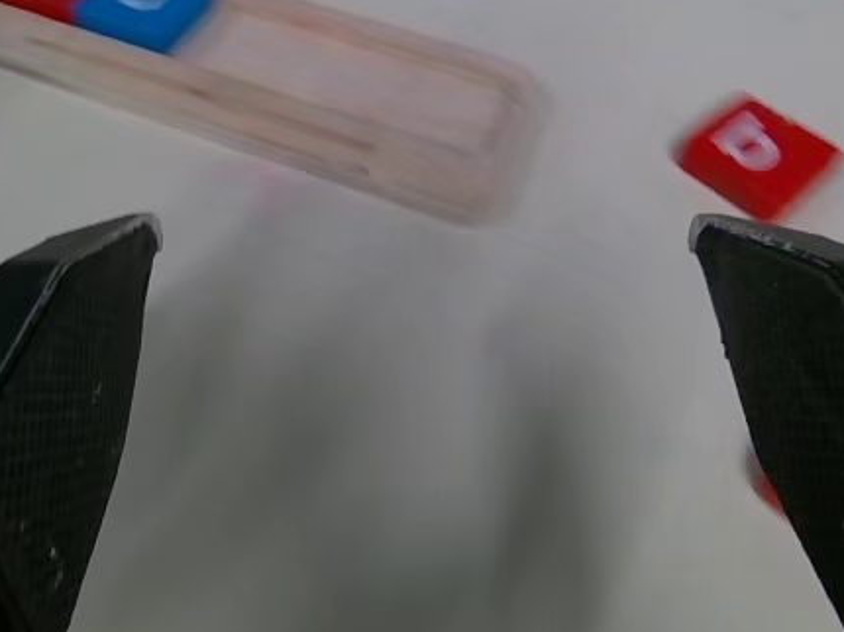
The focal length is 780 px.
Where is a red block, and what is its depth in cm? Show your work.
Pixel: (750, 154)
Edge pixels: (705, 122), (806, 189)
Size in the image = sqrt((806 - 705)**2 + (189 - 122)**2) = 121 px
Real size ~ 3.1 cm
Distance from the camera = focal length * real size / size in the image = 780 * 3.1 / 121 = 20.0 cm
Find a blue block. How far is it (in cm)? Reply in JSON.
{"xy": [144, 4], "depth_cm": 23.5}
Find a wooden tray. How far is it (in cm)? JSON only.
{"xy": [401, 114], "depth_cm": 21.8}
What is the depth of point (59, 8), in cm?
23.2
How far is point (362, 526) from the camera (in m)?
0.14
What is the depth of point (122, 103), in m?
0.21
